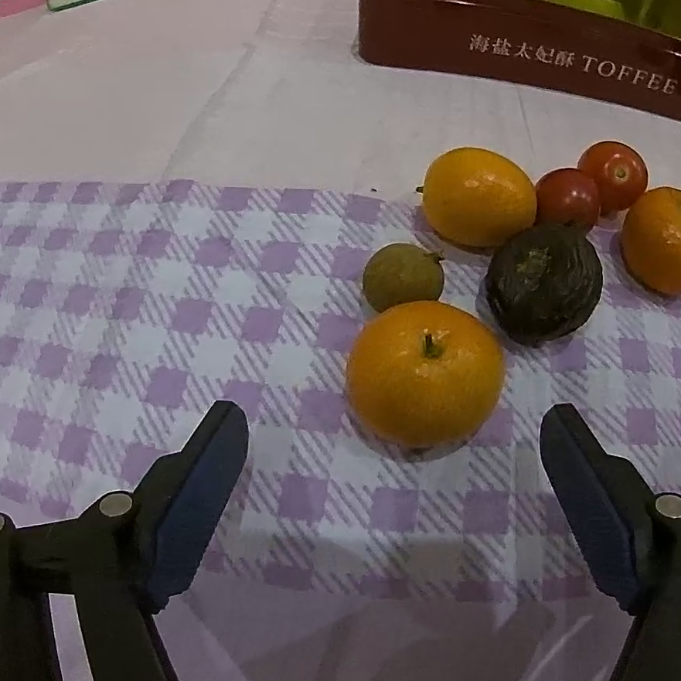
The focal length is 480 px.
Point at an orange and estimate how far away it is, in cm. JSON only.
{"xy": [427, 369], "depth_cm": 11.2}
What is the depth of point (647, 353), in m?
0.149
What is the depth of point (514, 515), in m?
0.118
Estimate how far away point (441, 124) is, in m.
0.209
